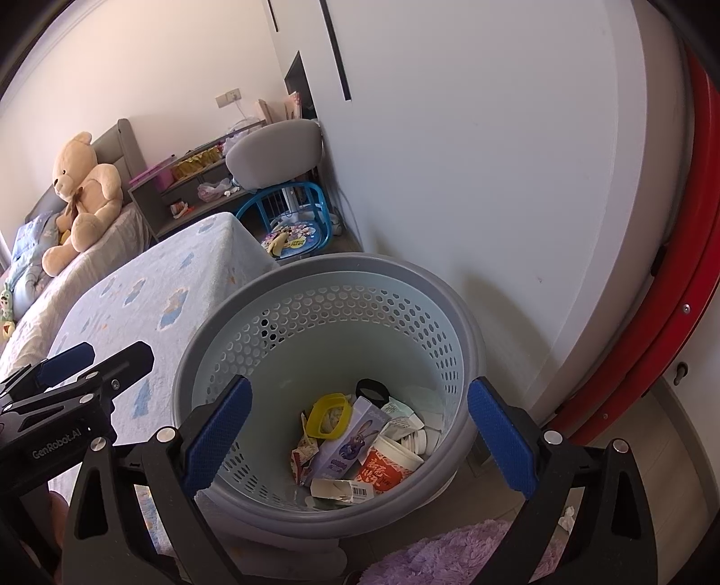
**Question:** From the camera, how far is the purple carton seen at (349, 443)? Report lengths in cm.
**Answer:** Estimated at 33.1 cm.

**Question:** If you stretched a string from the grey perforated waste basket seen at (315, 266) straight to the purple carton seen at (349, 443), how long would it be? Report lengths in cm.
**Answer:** About 23.1 cm.

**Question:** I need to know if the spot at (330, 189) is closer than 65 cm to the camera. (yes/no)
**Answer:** No

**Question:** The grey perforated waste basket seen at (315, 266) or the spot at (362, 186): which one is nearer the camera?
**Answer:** Closer: the grey perforated waste basket seen at (315, 266)

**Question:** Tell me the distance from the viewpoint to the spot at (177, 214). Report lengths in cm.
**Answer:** About 128.2 cm.

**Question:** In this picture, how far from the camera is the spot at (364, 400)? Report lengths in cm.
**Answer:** It's roughly 35.8 cm from the lens.

